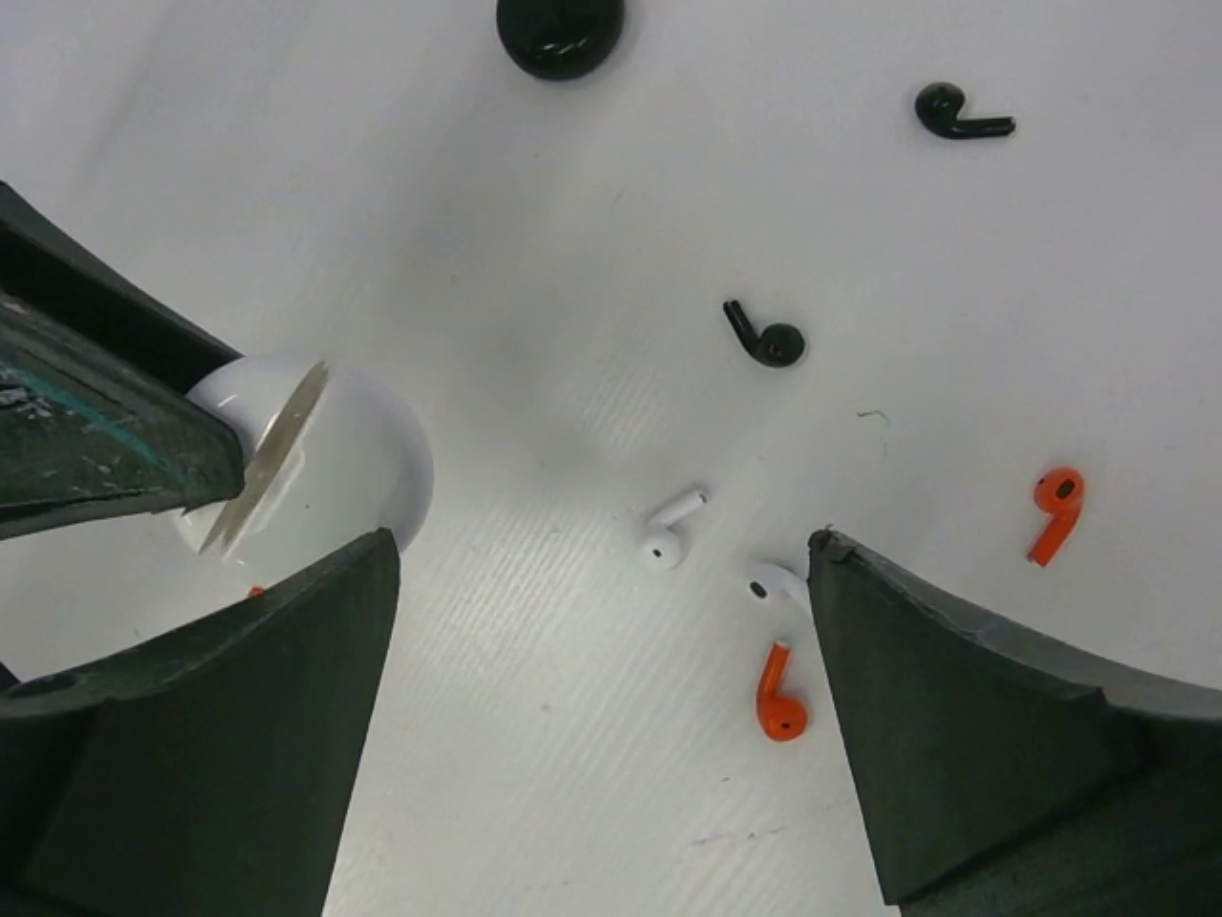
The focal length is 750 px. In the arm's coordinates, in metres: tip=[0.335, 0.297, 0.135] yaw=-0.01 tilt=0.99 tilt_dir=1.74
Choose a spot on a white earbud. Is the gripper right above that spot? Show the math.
White earbud: at (663, 549)
Spot straight below the gripper: (692, 532)
Offset right in the image ≈ -0.009 m
Offset up in the image ≈ -0.005 m
Image right, in the arm's axes = (cos(yaw), sin(yaw)) = (cos(-0.01), sin(-0.01)) = (1.000, -0.010)
Image up, in the arm's axes = (-sin(yaw), cos(yaw)) = (0.010, 1.000)
Move = offset right × image right + offset up × image up = -0.009 × (1.000, -0.010) + (-0.005) × (0.010, 1.000) = (-0.009, -0.005) m
Target = tip + move = (0.335, 0.297) + (-0.009, -0.005) = (0.326, 0.292) m
Distance to move = √((-0.009)² + (-0.005)²) = 0.010 m
Lined up (within 0.02 m)? 0.010 < 0.02, so yes
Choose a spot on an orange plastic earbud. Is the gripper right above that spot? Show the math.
Orange plastic earbud: at (1062, 488)
Spot straight below the gripper: (692, 532)
Offset right in the image ≈ 0.118 m
Offset up in the image ≈ 0.014 m
Image right, in the arm's axes = (cos(yaw), sin(yaw)) = (cos(-0.01), sin(-0.01)) = (1.000, -0.010)
Image up, in the arm's axes = (-sin(yaw), cos(yaw)) = (0.010, 1.000)
Move = offset right × image right + offset up × image up = 0.118 × (1.000, -0.010) + 0.014 × (0.010, 1.000) = (0.118, 0.013) m
Target = tip + move = (0.335, 0.297) + (0.118, 0.013) = (0.453, 0.310) m
Distance to move = √(0.118² + 0.013²) = 0.119 m
Lined up (within 0.02 m)? 0.119 ≥ 0.02, so no
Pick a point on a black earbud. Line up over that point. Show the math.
Black earbud: at (940, 104)
Spot straight below the gripper: (692, 532)
Offset right in the image ≈ 0.086 m
Offset up in the image ≈ 0.142 m
Image right, in the arm's axes = (cos(yaw), sin(yaw)) = (cos(-0.01), sin(-0.01)) = (1.000, -0.010)
Image up, in the arm's axes = (-sin(yaw), cos(yaw)) = (0.010, 1.000)
Move = offset right × image right + offset up × image up = 0.086 × (1.000, -0.010) + 0.142 × (0.010, 1.000) = (0.087, 0.141) m
Target = tip + move = (0.335, 0.297) + (0.087, 0.141) = (0.422, 0.438) m
Distance to move = √(0.087² + 0.141²) = 0.166 m
Already lined up (within 0.02 m)? 0.166 ≥ 0.02, so no
